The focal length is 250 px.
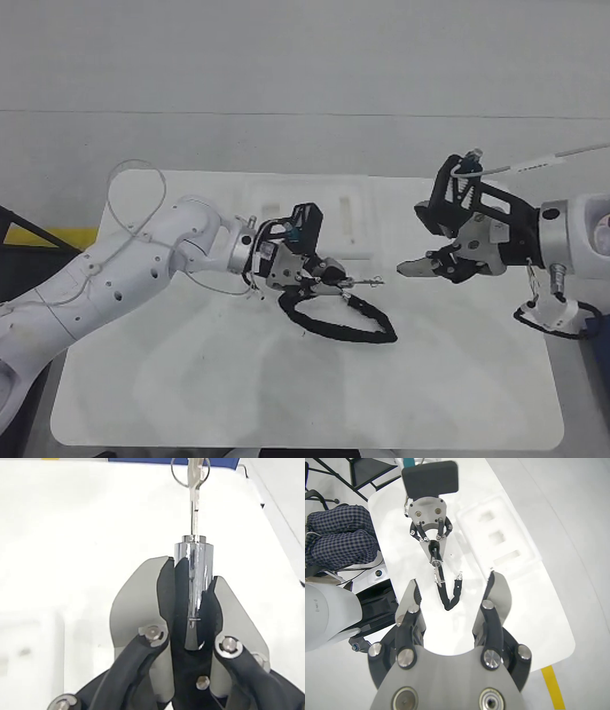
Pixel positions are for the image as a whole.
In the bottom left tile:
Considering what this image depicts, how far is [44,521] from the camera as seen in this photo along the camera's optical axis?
45.1 cm

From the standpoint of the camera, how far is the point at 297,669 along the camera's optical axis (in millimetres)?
319

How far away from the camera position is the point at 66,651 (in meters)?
0.329

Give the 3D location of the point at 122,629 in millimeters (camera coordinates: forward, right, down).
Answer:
(94, -11, 17)

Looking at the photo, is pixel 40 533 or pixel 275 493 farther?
pixel 275 493

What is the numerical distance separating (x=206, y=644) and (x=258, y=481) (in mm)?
1859

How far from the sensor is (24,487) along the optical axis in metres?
0.494

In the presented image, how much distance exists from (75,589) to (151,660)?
1.046 ft

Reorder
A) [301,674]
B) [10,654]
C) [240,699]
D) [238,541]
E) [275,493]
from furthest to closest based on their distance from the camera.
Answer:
[275,493] > [238,541] > [301,674] > [10,654] > [240,699]

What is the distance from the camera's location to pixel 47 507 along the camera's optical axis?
0.469 meters

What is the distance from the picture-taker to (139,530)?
0.452 meters

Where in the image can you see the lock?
(196,561)

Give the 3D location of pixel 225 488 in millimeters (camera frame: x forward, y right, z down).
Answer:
(537, 161, -213)

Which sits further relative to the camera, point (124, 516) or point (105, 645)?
point (124, 516)

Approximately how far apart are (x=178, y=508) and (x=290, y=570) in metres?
0.245

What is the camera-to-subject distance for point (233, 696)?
79mm

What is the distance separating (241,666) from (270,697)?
0.042 ft

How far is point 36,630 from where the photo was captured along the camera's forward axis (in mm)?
306
